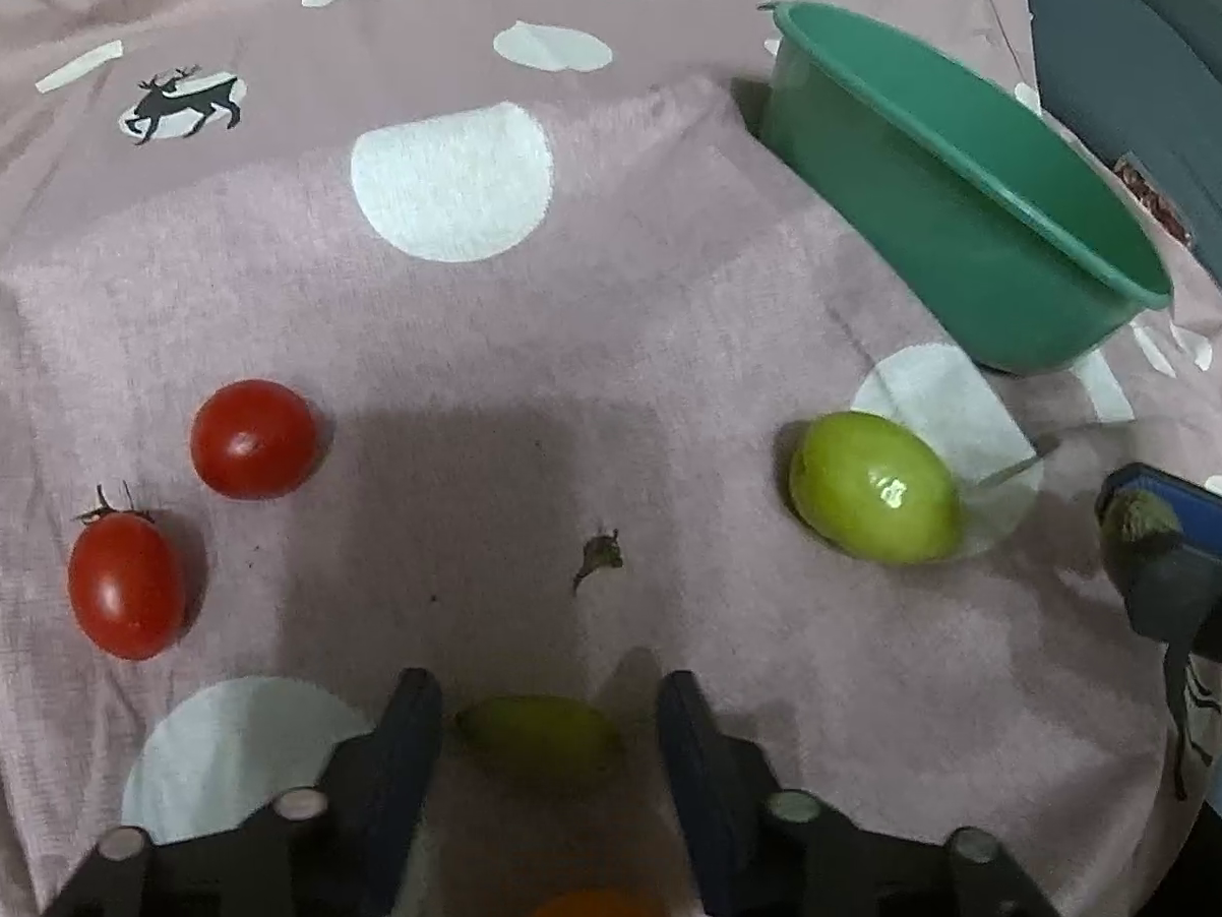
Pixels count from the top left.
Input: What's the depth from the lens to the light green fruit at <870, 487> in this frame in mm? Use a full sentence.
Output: Measured from the camera, the light green fruit at <870, 487> is 133 millimeters away.
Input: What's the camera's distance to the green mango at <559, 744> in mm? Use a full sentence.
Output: The green mango at <559, 744> sits 113 millimeters from the camera.
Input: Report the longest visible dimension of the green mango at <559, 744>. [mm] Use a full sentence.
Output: The physical length of the green mango at <559, 744> comes to roughly 33 millimeters.
